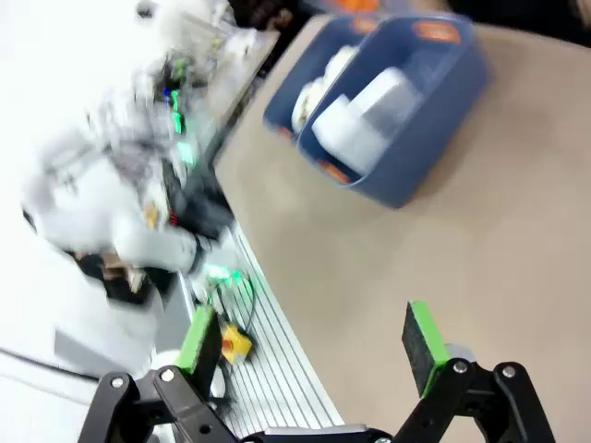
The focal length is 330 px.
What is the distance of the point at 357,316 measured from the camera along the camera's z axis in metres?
0.445

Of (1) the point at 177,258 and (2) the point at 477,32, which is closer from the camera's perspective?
(2) the point at 477,32

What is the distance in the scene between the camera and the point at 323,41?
0.649 meters

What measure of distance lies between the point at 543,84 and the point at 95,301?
10.518 ft

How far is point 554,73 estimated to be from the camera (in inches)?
12.07

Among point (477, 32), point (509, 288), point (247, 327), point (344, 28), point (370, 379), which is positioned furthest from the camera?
point (247, 327)

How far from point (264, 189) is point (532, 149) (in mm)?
592

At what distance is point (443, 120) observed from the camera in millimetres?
392

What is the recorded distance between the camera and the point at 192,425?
7.4 cm

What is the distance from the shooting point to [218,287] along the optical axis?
1.128 m

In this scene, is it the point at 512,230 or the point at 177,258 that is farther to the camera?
the point at 177,258

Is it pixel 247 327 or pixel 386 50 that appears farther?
pixel 247 327

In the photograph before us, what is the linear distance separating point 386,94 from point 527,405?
0.447 meters

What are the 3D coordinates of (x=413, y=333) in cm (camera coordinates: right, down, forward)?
(4.7, 4.2, 12.4)

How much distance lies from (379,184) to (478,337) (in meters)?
0.218

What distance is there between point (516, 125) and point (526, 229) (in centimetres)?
14.0

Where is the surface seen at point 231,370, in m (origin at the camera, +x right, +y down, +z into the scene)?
(-0.192, 0.423, 0.920)

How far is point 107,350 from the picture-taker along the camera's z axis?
256.7cm

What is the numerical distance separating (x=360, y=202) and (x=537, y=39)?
38.9 centimetres

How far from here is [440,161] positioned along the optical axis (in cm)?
42.1

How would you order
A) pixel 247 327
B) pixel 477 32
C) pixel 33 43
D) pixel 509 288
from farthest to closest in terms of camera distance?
pixel 33 43, pixel 247 327, pixel 477 32, pixel 509 288

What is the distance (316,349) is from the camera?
48.1 centimetres

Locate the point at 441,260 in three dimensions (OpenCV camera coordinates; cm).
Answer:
(17.3, 3.9, 37.2)
